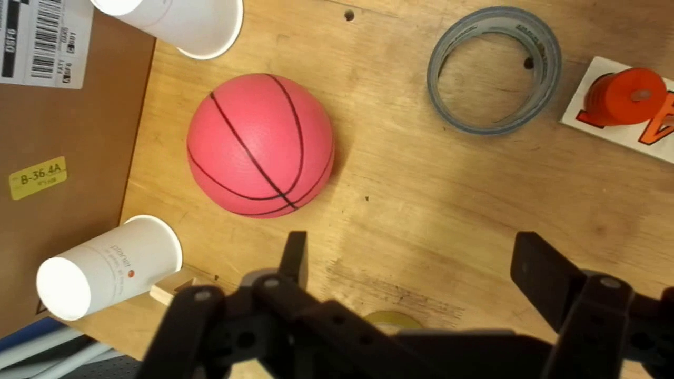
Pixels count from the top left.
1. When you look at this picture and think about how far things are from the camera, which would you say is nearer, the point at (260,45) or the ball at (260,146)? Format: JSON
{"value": "ball at (260,146)"}
